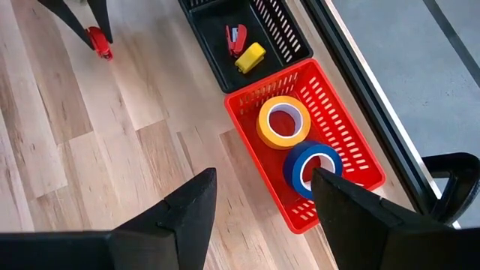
<question>In this gripper camera view, is the yellow tape roll at pixel (x=282, y=103) narrow enough to fit between fingers that open to 10 cm? Format: JSON</question>
<answer>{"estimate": true}</answer>
<question>Please state how far the red basket at pixel (x=301, y=82) has to travel left/right, up/down and forward/back, in directions relative to the camera, to get to the yellow tape roll at pixel (x=282, y=103). Give it in cm. Use signs: + is right and down and forward. Format: JSON</question>
<answer>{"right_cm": -2.5, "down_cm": 2.8, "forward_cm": -1.1}</answer>
<question>What is the camera-frame offset (left/right, up/down, forward/back) of the blue tape roll at pixel (x=309, y=149) relative to the yellow tape roll at pixel (x=282, y=103)? Give it in cm. Use signs: + is right and down and forward. Format: JSON</question>
<answer>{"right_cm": 2.4, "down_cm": 5.2, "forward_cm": -2.8}</answer>
